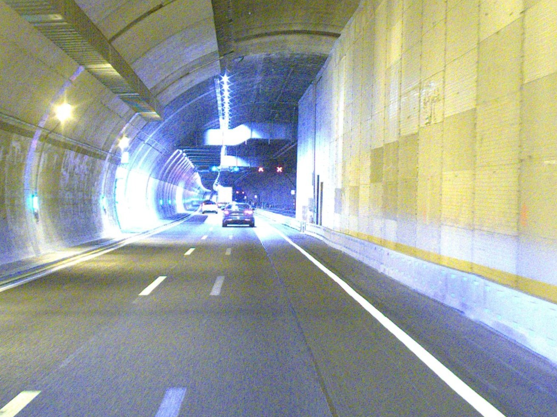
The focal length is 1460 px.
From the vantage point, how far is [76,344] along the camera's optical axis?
1547 cm

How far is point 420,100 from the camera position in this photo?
3443 cm

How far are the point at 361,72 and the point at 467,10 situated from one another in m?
28.0

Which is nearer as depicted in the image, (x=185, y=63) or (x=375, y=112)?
(x=375, y=112)

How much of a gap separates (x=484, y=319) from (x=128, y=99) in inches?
1237

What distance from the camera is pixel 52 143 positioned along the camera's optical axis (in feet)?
127

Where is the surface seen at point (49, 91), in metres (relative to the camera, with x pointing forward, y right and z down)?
(34.53, -5.42, -2.75)

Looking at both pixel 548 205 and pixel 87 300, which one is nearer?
pixel 548 205

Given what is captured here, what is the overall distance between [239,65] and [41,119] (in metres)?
27.6

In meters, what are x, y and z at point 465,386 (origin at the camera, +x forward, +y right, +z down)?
(12.26, 1.57, 1.49)

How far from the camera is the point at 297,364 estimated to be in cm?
1376

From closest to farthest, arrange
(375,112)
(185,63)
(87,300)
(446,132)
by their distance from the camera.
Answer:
(87,300) → (446,132) → (375,112) → (185,63)

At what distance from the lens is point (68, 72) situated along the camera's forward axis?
3487cm

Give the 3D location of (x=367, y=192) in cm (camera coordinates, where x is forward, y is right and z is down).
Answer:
(4996, 305, -55)

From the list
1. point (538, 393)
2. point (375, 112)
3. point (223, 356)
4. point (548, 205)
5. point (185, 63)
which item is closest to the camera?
point (538, 393)

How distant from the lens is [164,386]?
12.0 m

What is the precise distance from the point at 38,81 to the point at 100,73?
6921 millimetres

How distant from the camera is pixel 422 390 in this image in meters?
12.0

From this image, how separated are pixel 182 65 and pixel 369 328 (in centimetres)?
3478

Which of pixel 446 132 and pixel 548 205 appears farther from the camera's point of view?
pixel 446 132

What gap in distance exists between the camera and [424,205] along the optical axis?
33.0 metres

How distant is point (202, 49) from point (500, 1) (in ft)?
91.0

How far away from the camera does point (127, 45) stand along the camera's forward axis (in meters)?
38.9
